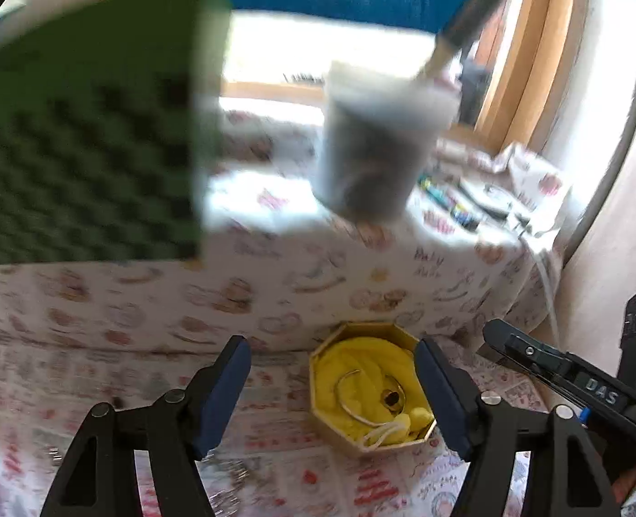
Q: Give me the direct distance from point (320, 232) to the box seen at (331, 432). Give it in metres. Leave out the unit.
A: 0.145
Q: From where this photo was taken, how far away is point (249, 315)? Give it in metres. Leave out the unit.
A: 0.209
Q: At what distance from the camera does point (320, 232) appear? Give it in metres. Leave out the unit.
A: 0.175
